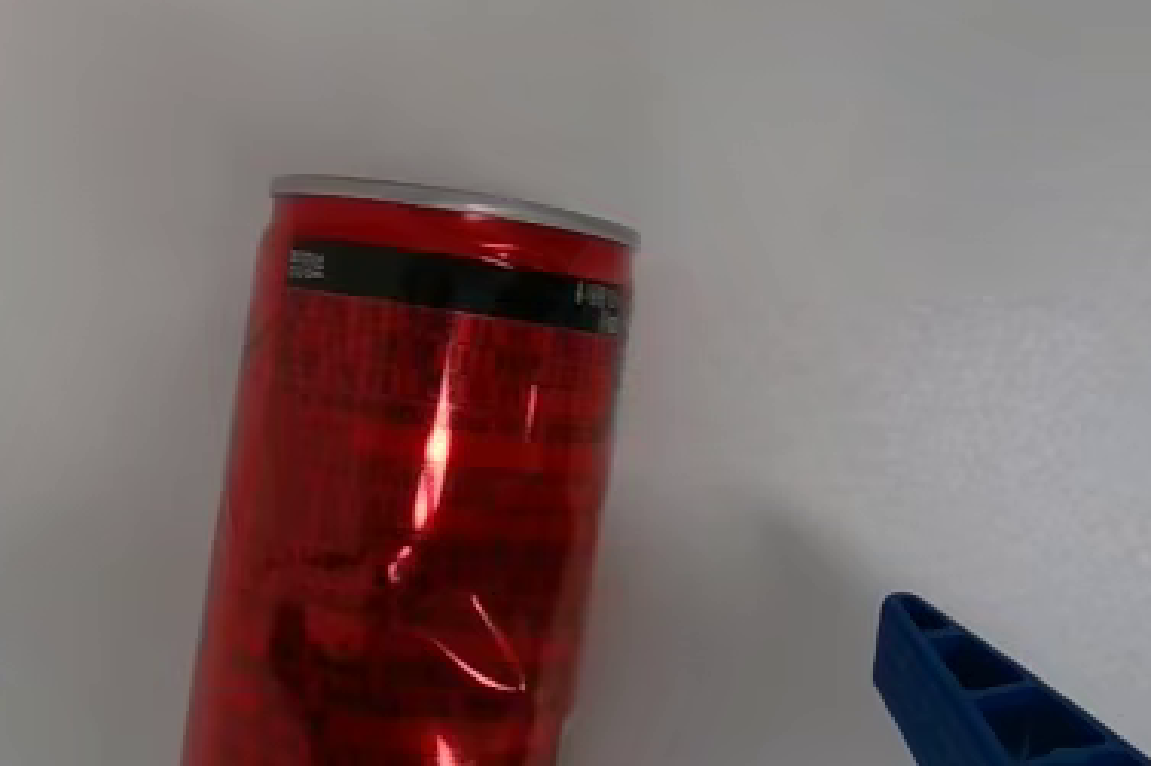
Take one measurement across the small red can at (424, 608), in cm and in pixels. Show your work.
Physical size ≈ 4.9 cm
Edges: (212, 576), (581, 632)
Size in the image = √((581 − 212)² + (632 − 576)²) = 373 px
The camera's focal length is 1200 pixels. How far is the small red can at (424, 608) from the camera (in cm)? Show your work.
Distance from the camera = focal length × physical size ÷ size in the image = 1200 × 4.9 ÷ 373 = 15.8 cm
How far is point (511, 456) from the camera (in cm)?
14.8
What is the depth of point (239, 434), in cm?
16.1
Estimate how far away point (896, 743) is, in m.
0.167
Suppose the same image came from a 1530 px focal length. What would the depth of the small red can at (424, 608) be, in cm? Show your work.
Distance from the camera = focal length × physical size ÷ size in the image = 1530 × 4.9 ÷ 373 = 20.1 cm
